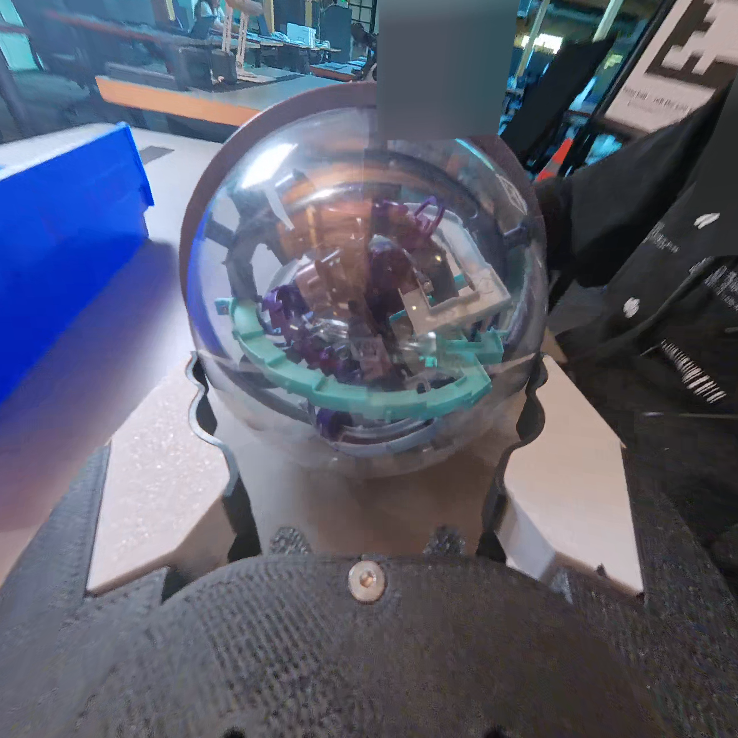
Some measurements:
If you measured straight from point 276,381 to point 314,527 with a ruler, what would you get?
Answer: 10.2 centimetres
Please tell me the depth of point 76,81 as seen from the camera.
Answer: 270.1 centimetres
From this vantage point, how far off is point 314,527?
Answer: 16.5 centimetres
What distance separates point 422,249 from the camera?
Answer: 10.1 centimetres
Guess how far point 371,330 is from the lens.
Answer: 10.1 centimetres
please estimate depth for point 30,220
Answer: 19.1 centimetres
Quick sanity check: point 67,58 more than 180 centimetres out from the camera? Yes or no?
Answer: yes
